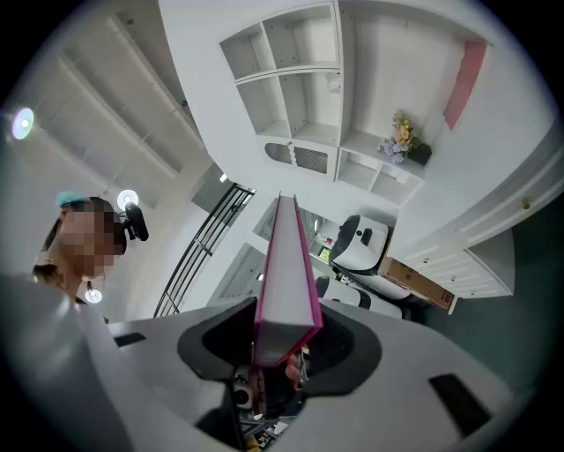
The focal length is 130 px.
[INFO] sensor-to-pixel column 351, row 315 distance: 61 mm
[INFO] viewer distance to pixel column 236, row 312: 66 mm
[INFO] depth of pixel column 211, row 315: 60 mm
[INFO] real distance pixel column 215, row 321 to pixel column 202, row 322: 7 mm
[INFO] pixel column 367, row 316 depth: 58 mm
[INFO] pixel column 211, row 315 to pixel column 236, row 312 dist: 14 mm
[INFO] range pixel column 367, row 316 to pixel column 375, row 321: 6 mm
